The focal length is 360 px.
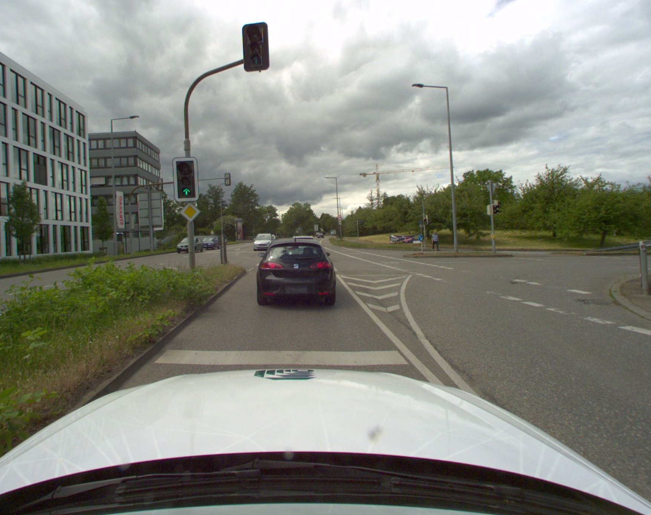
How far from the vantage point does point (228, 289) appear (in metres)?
10.1

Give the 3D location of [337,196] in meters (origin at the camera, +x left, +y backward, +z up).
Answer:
(-1.56, -57.79, 9.60)

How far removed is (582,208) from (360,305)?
36.2 metres

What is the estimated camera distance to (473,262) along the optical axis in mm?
18431

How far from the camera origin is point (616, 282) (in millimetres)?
10590

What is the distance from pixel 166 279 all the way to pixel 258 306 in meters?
1.99

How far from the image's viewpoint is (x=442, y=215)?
123 ft

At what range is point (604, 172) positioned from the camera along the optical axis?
4939cm

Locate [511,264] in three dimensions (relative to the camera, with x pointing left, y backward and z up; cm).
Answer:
(-792, -1703, -24)

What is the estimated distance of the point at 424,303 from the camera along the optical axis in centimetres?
834

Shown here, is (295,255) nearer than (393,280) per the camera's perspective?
Yes

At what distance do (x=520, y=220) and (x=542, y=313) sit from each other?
141 ft

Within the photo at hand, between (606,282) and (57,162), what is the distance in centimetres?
4555

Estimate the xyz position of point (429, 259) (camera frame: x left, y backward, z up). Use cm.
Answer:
(-547, -2072, -7)

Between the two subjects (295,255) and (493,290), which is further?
(493,290)

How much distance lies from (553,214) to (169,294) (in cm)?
3894

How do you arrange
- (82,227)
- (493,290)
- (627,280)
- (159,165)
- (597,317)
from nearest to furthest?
(597,317), (493,290), (627,280), (82,227), (159,165)

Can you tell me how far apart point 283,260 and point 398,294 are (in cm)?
350

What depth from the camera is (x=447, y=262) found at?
18878 mm

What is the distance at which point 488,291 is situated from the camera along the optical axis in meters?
9.89

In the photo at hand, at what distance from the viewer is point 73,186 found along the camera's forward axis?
39.1 m

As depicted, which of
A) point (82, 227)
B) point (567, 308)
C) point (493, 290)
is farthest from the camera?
point (82, 227)

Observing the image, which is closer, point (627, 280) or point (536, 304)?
point (536, 304)
